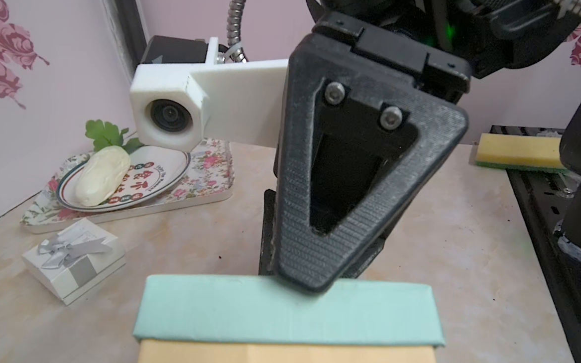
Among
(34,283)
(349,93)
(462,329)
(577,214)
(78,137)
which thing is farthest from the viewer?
(78,137)

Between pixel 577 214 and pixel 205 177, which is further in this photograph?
pixel 205 177

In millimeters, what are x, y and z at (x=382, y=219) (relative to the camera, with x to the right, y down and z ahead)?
(26, 11, 97)

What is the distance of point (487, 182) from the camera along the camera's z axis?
48.7 cm

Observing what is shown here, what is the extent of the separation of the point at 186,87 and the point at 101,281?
30.7 centimetres

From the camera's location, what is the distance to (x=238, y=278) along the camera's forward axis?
3.66 inches

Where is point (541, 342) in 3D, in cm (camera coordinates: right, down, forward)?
(21.1, 12.8, 27.7)

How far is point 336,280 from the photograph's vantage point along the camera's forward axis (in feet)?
0.31

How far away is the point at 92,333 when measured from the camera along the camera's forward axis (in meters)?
0.30

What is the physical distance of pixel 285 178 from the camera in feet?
0.33

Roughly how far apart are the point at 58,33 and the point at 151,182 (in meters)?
0.30

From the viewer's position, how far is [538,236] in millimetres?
386

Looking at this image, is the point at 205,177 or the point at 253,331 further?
the point at 205,177

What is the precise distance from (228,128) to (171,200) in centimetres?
35.3

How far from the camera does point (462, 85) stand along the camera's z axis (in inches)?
5.11

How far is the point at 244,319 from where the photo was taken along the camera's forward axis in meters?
0.09

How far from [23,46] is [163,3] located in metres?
0.27

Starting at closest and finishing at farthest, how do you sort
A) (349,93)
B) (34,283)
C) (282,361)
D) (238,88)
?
(282,361), (349,93), (238,88), (34,283)

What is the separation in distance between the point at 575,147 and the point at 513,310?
0.498ft

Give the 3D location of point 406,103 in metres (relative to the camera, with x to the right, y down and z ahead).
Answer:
(0.039, -0.024, 0.117)

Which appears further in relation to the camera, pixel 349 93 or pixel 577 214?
pixel 577 214

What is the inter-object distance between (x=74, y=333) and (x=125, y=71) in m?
0.56

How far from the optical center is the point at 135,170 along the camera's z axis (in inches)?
22.18
